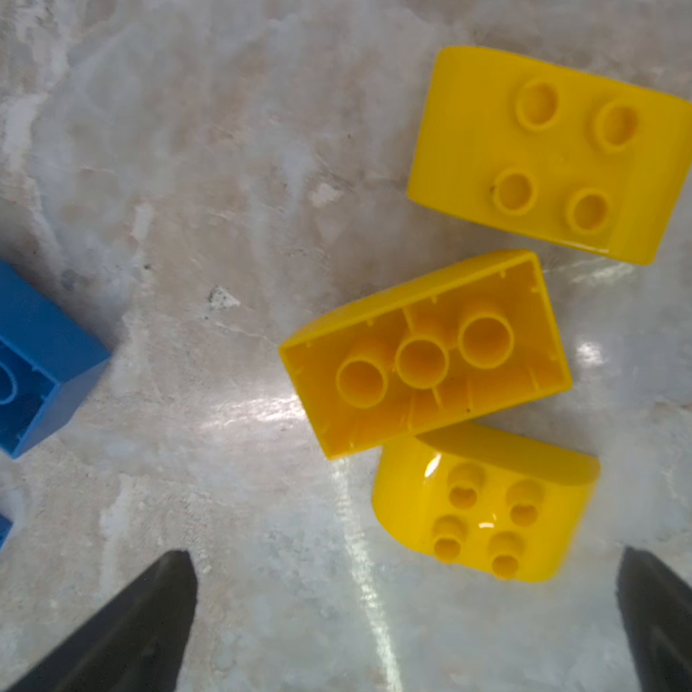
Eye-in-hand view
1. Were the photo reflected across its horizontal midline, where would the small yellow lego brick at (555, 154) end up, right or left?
right
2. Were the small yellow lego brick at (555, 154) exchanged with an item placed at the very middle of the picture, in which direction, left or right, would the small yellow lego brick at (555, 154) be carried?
left
